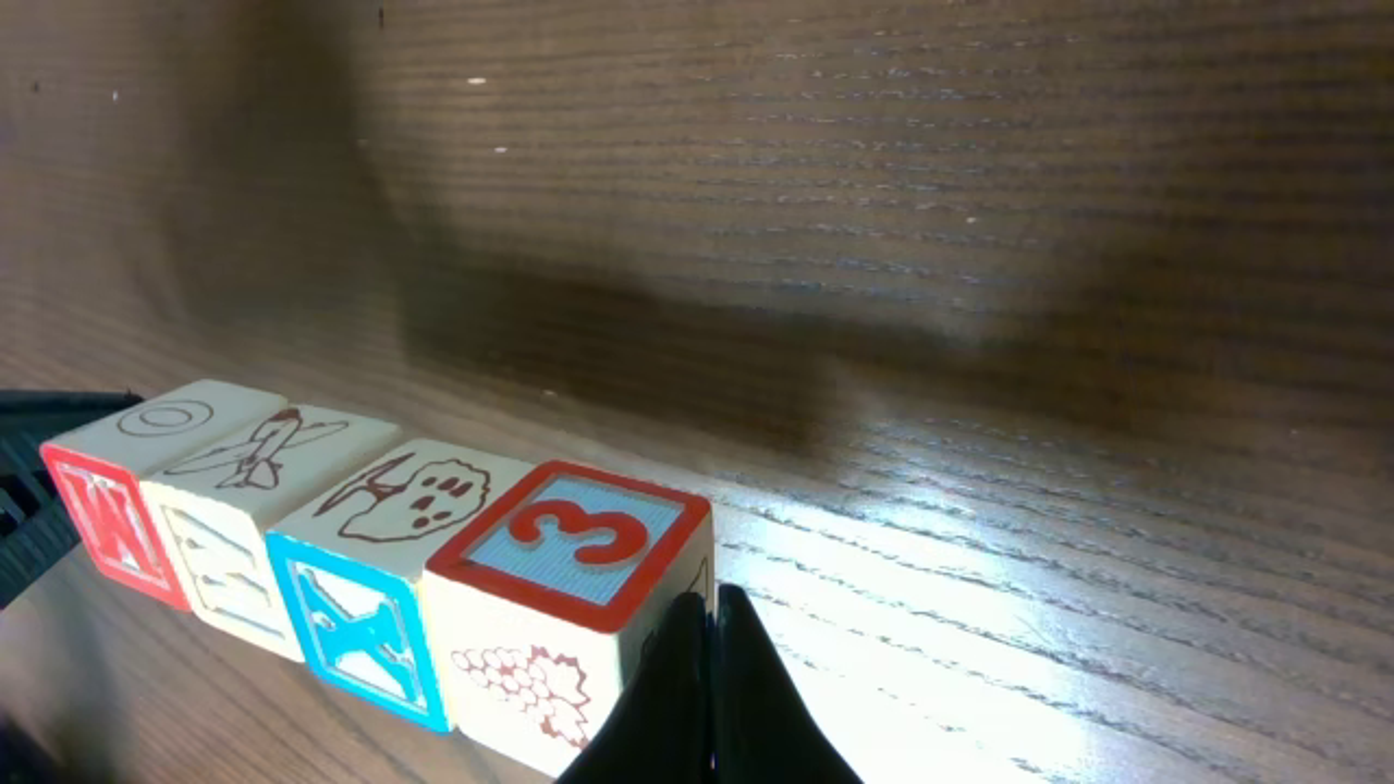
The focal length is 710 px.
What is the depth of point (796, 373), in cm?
13.7
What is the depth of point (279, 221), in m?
0.209
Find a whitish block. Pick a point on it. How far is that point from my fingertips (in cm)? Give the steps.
Where the fingertips would meet: pixel (689, 648), depth ≈ 9.5 cm
Whitish block: pixel (225, 493), depth ≈ 11.3 cm
Ahead = object depth - fingertip depth = 11.3 - 9.5 = 1.8 cm
Right of the fingertips ≈ -7.5 cm
Down from the fingertips ≈ -1.8 cm
Total distance = √(ahead² + right² + down²) = √(1.8² + (-7.5)² + (-1.8)²) = 7.9 cm
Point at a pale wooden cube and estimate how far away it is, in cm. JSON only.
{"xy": [554, 584], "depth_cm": 9.1}
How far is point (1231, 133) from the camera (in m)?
0.100
